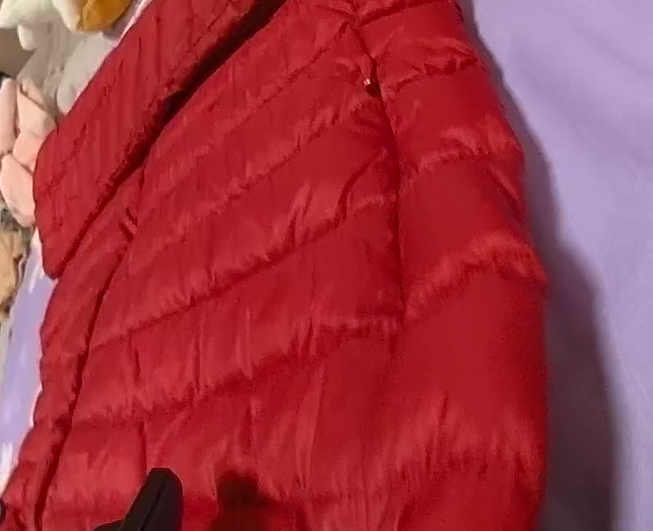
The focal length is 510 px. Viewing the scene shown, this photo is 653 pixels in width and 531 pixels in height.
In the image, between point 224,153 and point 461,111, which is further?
point 224,153

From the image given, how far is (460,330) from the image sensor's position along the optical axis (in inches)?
3.53

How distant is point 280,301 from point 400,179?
45mm

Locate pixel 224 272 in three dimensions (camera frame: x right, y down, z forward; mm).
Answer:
(-33, 2, 163)

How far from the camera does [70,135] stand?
1.301 ft

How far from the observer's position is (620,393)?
82 millimetres

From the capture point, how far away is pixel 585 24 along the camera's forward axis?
0.115 metres

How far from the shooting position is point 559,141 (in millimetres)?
113

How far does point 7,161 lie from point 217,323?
80.6cm

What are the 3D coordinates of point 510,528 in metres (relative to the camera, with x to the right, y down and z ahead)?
(0.028, 0.038, 0.065)

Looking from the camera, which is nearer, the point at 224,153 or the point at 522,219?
the point at 522,219

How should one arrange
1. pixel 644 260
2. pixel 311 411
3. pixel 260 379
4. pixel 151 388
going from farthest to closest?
pixel 151 388
pixel 260 379
pixel 311 411
pixel 644 260

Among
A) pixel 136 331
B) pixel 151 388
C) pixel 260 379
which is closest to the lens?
pixel 260 379

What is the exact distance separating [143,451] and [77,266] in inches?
8.33

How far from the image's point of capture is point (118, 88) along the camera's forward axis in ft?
1.042

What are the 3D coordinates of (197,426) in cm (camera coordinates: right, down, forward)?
(-3.8, 4.6, 14.0)

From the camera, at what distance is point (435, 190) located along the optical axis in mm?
115

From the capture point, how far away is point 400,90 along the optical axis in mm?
139

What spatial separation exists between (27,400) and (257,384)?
0.519m

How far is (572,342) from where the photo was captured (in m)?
0.094

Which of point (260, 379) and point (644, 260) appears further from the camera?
point (260, 379)

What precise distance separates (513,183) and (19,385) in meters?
0.673
